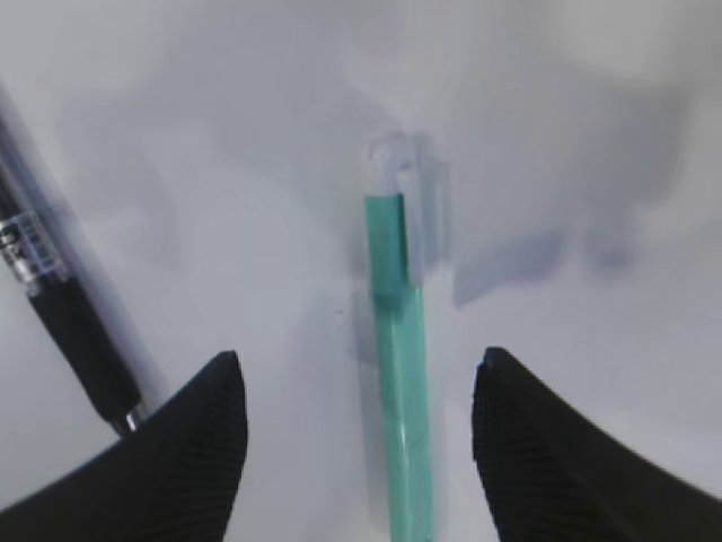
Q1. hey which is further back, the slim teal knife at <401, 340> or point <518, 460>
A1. slim teal knife at <401, 340>

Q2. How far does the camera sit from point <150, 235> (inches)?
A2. 5.7

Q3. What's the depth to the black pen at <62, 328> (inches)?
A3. 5.6

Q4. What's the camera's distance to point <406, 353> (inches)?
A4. 5.7

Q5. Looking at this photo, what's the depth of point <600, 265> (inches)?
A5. 5.9

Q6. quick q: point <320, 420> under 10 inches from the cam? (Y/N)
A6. Y

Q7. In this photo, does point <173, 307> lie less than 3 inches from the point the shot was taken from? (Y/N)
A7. N

